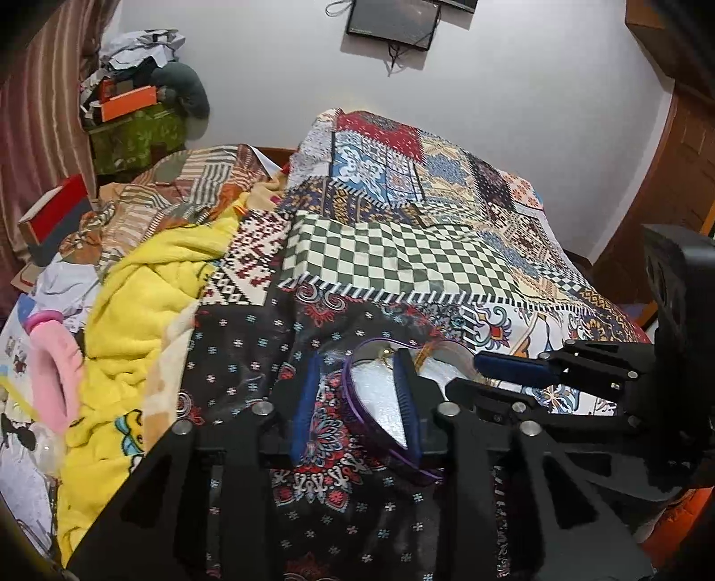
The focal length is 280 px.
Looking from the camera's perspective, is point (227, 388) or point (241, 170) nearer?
point (227, 388)

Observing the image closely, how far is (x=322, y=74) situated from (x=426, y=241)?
4.230 ft

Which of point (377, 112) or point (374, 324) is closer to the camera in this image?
point (374, 324)

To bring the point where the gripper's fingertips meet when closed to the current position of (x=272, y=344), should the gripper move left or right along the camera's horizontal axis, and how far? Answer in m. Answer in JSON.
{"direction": "left", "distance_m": 0.064}

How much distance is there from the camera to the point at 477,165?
2.246 ft

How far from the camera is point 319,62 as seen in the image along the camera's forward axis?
3.323 ft

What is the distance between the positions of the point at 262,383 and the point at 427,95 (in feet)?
4.868

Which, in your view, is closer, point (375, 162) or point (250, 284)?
point (250, 284)

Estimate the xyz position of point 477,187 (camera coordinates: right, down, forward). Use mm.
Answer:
(314, -264, 641)

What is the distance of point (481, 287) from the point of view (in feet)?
0.859

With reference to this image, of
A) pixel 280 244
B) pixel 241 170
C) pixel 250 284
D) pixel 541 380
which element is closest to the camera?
pixel 541 380

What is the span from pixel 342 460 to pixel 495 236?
0.410 metres

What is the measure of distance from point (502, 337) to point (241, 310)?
0.786 feet

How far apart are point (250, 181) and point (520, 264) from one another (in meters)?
0.777

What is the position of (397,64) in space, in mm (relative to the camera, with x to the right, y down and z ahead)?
(190, -1105, 1016)

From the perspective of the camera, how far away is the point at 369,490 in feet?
0.441

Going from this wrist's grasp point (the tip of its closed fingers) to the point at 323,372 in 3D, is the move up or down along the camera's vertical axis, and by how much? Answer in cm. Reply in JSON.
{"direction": "down", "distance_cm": 2.6}

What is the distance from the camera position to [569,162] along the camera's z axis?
1.264m

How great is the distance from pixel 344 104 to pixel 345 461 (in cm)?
148.6

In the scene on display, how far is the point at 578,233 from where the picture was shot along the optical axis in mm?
1661

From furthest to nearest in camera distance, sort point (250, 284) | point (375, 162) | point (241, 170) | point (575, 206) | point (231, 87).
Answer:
point (575, 206) > point (231, 87) > point (241, 170) > point (375, 162) > point (250, 284)

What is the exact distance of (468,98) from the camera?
1.113 meters

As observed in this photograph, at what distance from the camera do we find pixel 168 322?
0.811 feet

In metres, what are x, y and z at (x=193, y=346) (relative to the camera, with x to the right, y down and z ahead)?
(-0.137, 0.048, 0.195)

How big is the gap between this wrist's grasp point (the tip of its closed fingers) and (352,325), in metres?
0.095

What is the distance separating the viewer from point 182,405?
0.555 feet

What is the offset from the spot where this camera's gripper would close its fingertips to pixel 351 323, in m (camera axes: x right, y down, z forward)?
(-0.006, -0.006, 0.094)
